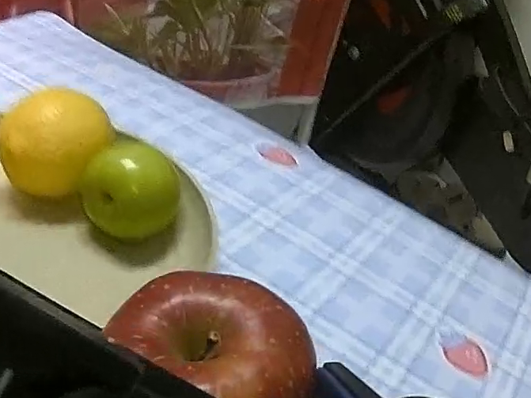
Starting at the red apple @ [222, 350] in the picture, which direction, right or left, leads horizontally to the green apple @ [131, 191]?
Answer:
left
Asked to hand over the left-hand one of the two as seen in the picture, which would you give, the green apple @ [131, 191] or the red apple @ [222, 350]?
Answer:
the green apple
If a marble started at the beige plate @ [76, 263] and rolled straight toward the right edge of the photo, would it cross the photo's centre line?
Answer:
yes
